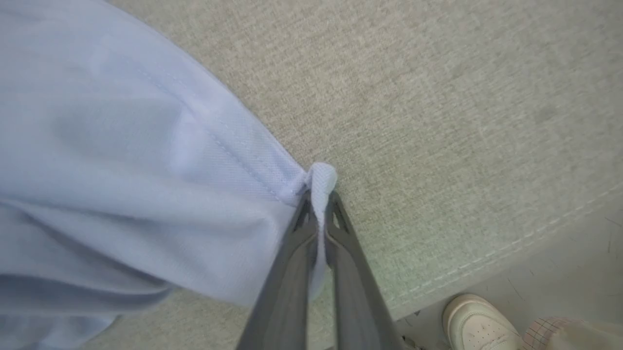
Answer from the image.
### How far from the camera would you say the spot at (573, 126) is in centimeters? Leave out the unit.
9

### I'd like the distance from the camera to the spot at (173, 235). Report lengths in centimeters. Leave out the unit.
10

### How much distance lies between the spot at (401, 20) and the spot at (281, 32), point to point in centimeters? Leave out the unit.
5

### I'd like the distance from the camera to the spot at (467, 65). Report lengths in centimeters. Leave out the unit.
10

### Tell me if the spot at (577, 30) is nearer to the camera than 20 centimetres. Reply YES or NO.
YES

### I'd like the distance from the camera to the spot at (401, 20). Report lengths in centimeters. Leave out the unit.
10

